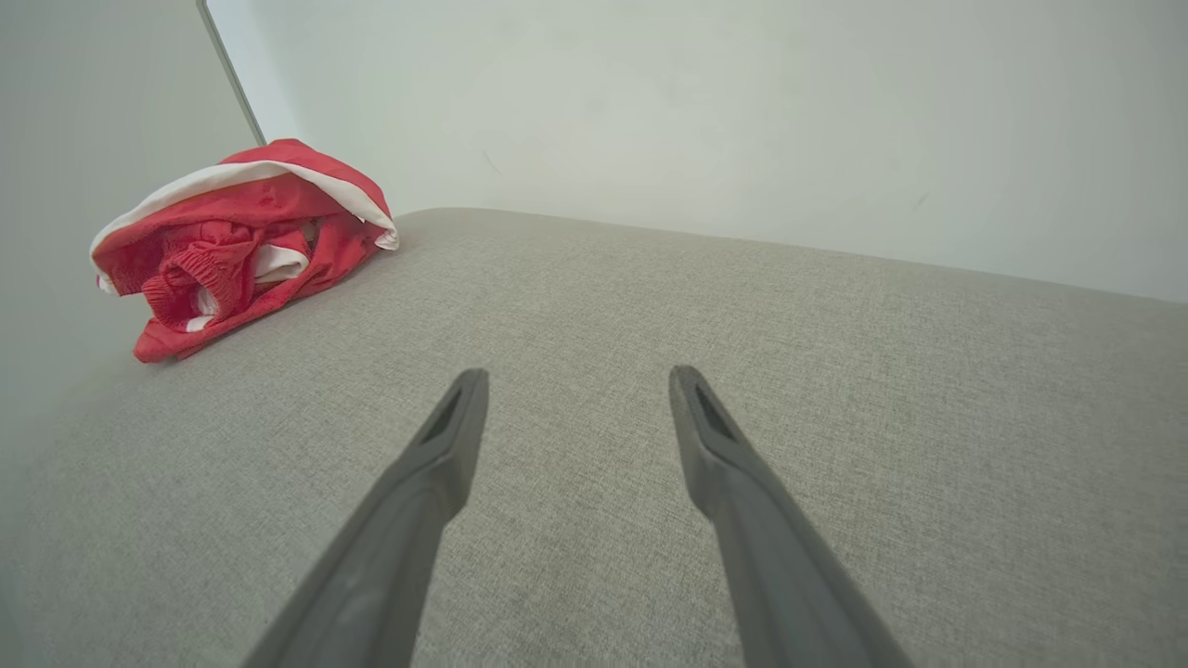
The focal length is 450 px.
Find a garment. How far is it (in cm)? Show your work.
Position in the image: (253, 233)
Endpoints: (127, 294), (367, 178)
Apparent span = √((367 − 127)² + (294 − 178)²) = 267 px
Actual span ≈ 21.5 cm
Depth = focal length × actual span / apparent span = 450 × 21.5 / 267 = 36.2 cm
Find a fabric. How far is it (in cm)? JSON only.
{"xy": [954, 400], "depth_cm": 20.7}
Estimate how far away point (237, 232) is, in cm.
34.0
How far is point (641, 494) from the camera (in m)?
0.189
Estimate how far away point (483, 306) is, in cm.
32.2
